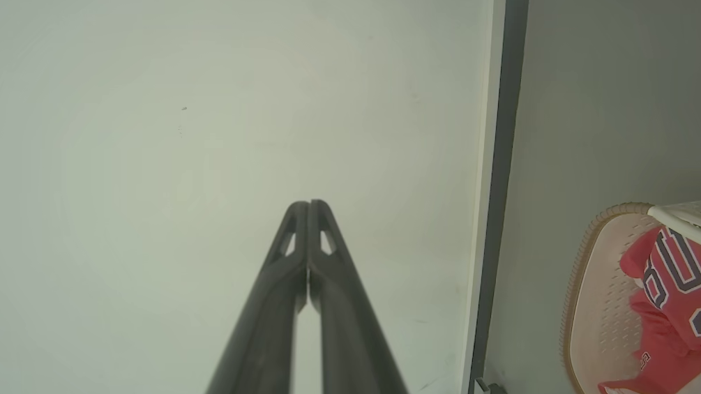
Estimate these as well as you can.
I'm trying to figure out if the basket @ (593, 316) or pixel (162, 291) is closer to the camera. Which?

basket @ (593, 316)

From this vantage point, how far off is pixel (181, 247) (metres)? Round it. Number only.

0.61

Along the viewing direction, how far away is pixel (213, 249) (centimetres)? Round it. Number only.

63

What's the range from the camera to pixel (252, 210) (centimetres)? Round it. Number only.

61

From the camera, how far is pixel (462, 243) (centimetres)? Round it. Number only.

77

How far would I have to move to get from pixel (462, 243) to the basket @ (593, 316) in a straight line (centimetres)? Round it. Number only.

33

